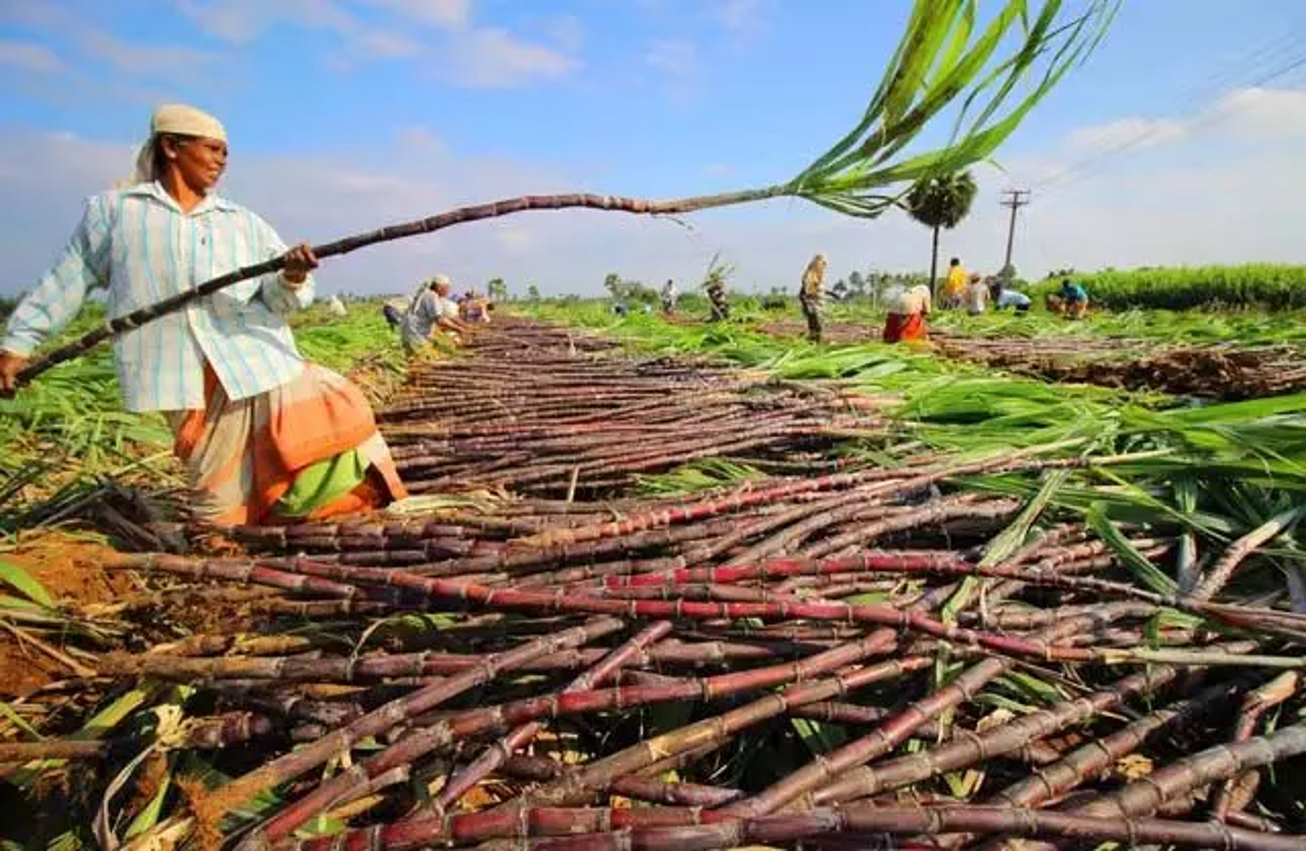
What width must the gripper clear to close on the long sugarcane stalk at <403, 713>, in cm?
3.0 centimeters.
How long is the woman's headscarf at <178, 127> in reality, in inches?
10.8 inches.
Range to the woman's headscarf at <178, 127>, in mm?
2139 millimeters.
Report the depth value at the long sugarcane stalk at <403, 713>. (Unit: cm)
145.1 centimeters.
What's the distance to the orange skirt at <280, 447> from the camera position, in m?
2.316 meters.
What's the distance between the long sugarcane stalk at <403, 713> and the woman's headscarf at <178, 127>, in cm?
158.1 centimeters.
